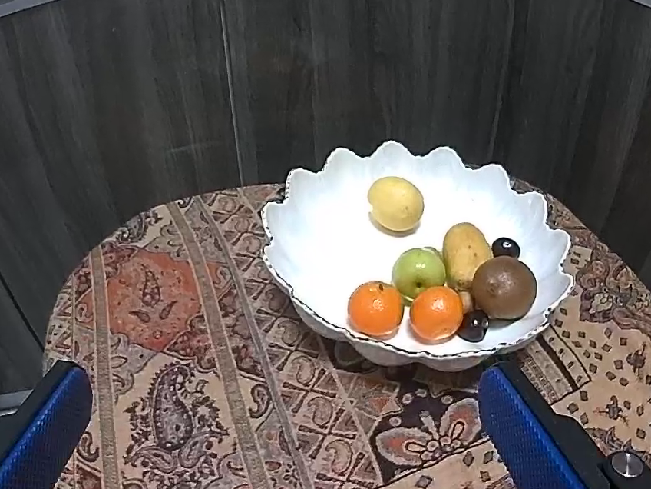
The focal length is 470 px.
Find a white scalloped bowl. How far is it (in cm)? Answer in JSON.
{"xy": [322, 246], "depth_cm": 46.3}
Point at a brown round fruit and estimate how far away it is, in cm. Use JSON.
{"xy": [503, 287], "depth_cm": 35.1}
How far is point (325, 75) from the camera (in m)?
0.606
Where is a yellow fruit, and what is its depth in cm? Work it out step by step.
Pixel: (395, 204)
Edge pixels: (395, 176), (395, 234)
Size in the image = 234 - 176 = 58 px
Actual size ≈ 6.0 cm
Distance = focal length × actual size / size in the image = 470 × 6.0 / 58 = 48.6 cm
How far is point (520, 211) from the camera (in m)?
0.439
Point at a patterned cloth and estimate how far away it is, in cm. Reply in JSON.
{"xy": [243, 477], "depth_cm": 29.8}
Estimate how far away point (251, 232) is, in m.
0.511
